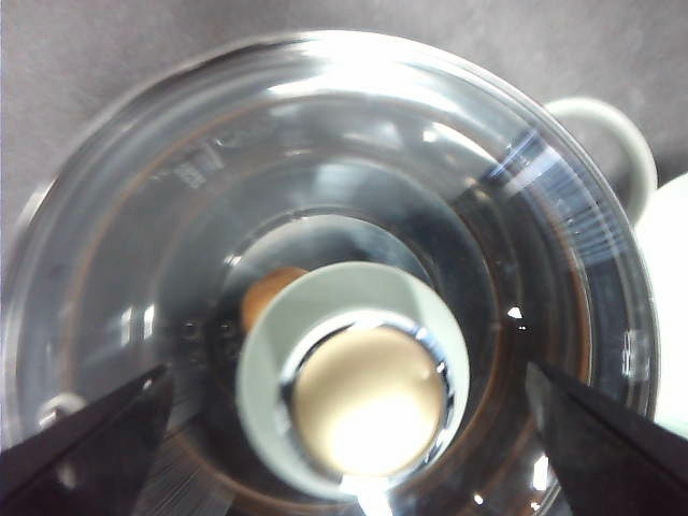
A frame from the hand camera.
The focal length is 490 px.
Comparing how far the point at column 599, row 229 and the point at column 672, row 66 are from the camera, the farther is the point at column 672, row 66.
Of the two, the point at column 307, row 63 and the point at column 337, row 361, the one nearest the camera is the point at column 337, row 361.
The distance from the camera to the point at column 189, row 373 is 26.9 cm.
